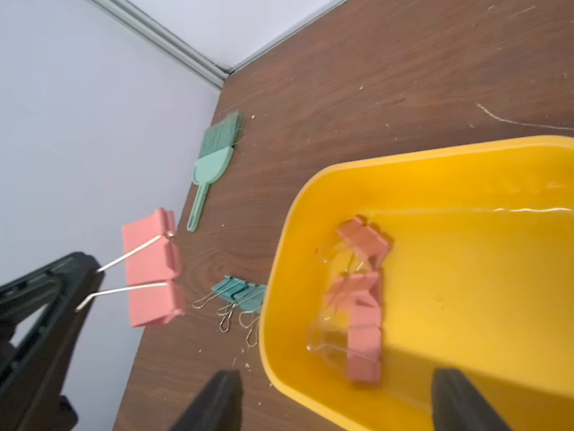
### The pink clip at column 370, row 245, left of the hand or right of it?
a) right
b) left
a

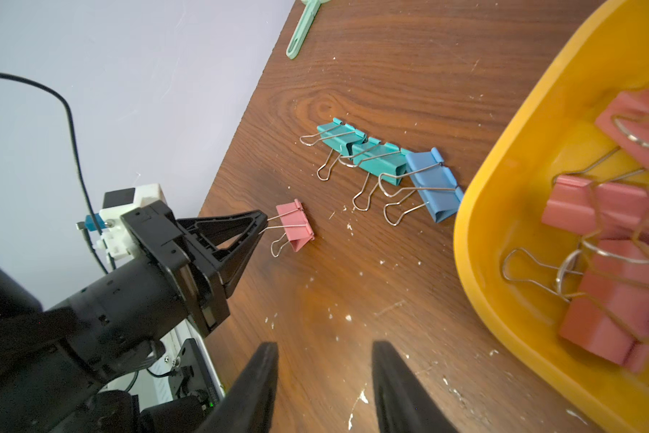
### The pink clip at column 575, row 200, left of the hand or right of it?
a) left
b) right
b

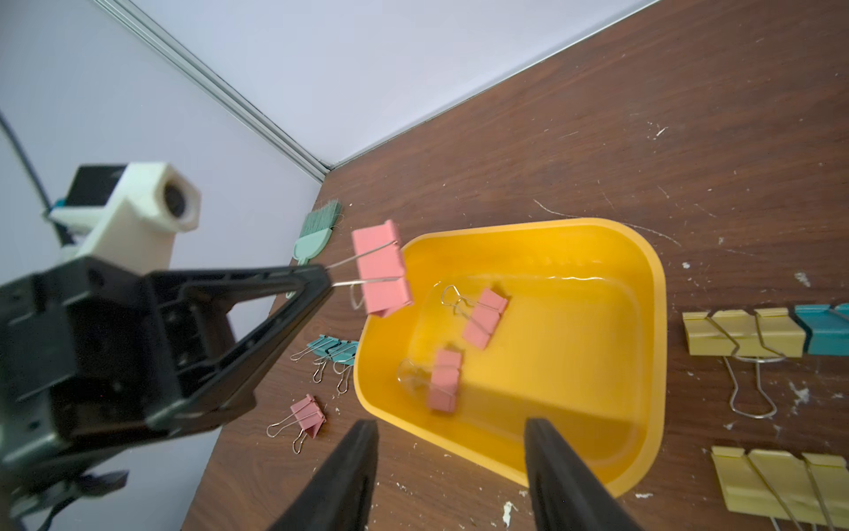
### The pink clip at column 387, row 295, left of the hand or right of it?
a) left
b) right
a

